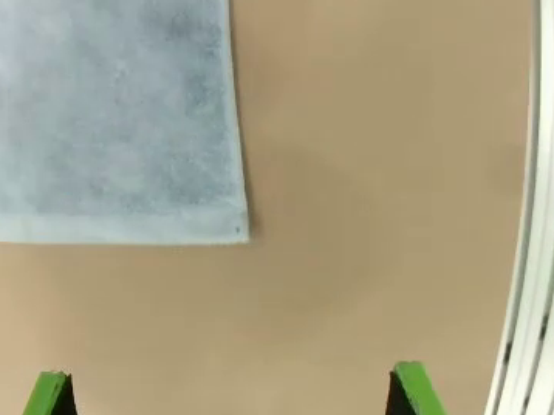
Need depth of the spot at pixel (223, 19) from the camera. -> approx. 26.9 cm
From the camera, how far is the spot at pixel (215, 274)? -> approx. 31.6 cm
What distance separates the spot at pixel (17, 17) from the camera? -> approx. 28.1 cm
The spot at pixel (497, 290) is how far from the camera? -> approx. 29.5 cm
